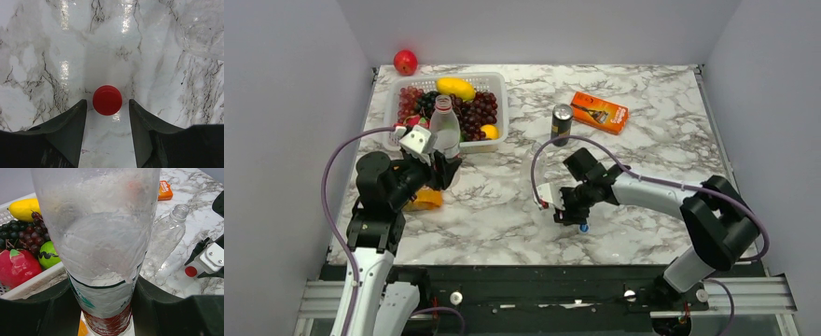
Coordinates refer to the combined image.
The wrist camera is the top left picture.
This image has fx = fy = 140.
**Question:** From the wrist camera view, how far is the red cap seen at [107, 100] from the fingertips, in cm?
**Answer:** 0.6 cm

